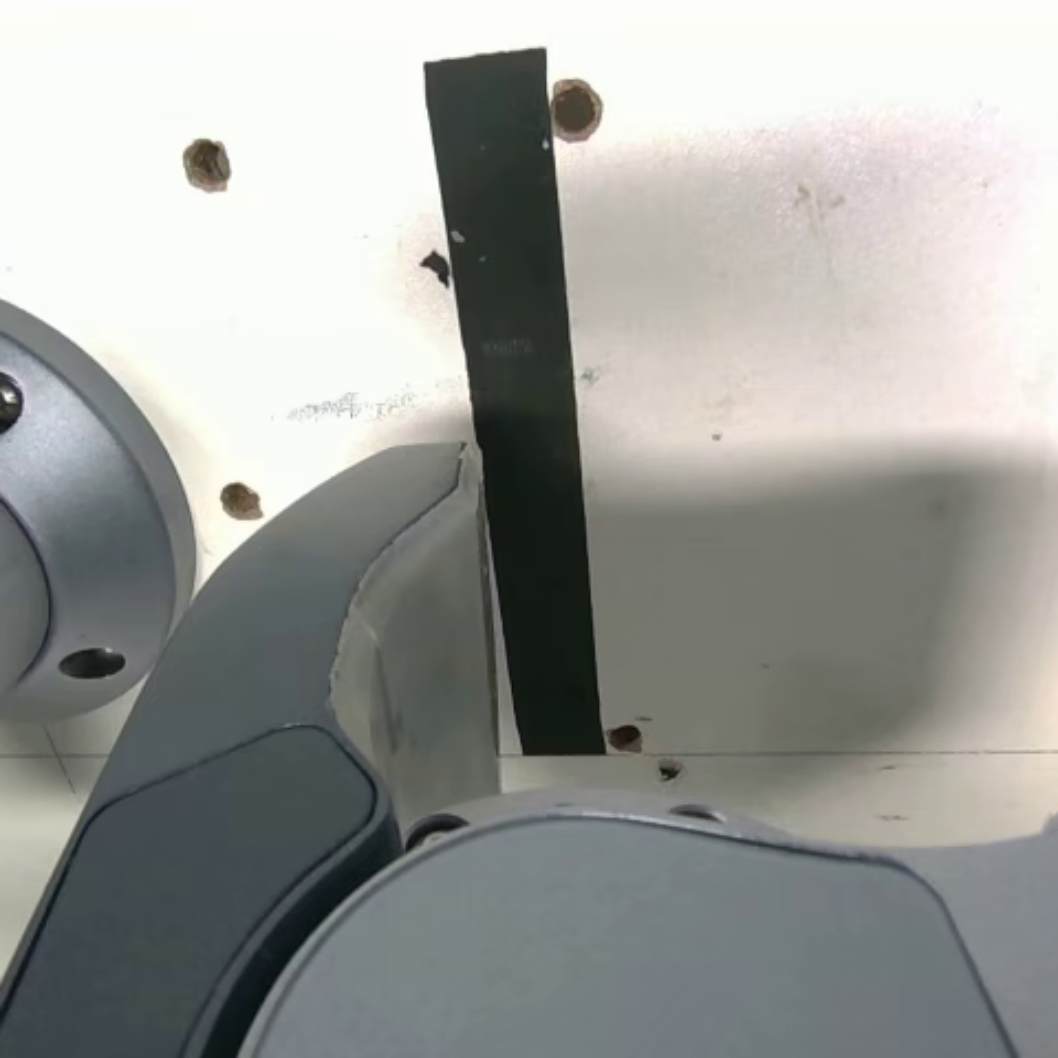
Would you mind estimating how wide the strip is? Give it in inches. Number only. 0.8
length the strip please
Give it in inches. Number only. 5.9
